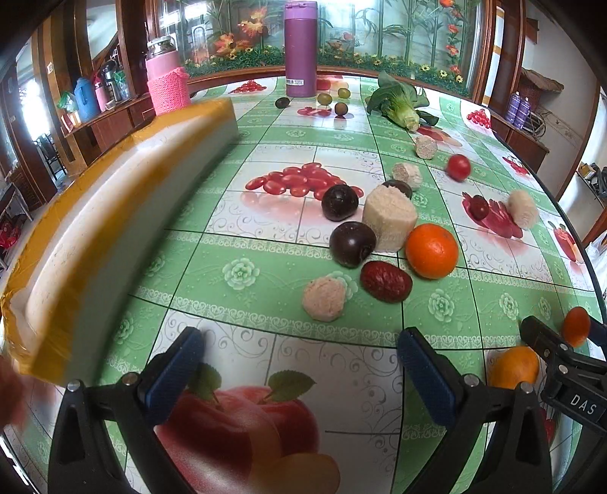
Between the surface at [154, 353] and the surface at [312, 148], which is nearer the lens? the surface at [154, 353]
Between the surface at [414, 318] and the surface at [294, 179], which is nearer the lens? the surface at [414, 318]
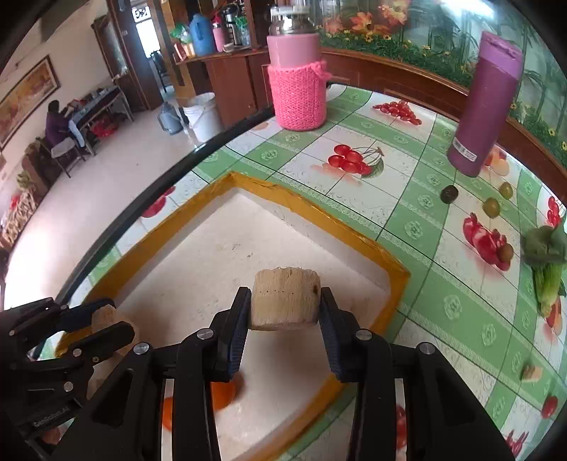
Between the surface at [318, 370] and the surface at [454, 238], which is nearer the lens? the surface at [318, 370]
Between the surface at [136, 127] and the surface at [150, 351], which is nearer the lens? the surface at [150, 351]
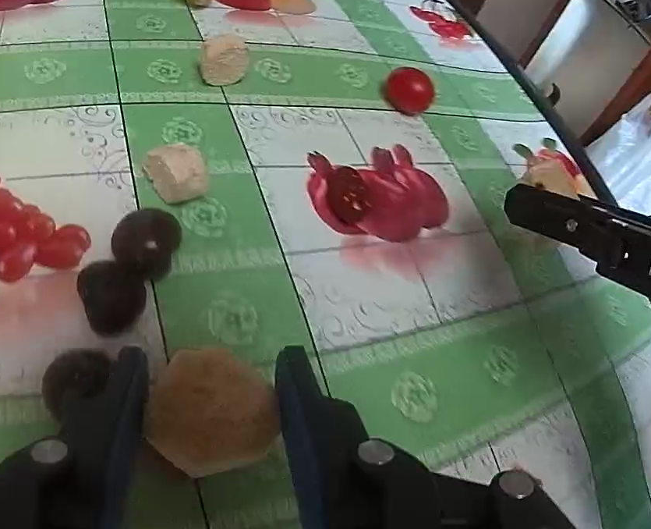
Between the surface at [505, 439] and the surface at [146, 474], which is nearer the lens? the surface at [146, 474]
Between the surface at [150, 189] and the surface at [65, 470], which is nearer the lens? the surface at [65, 470]
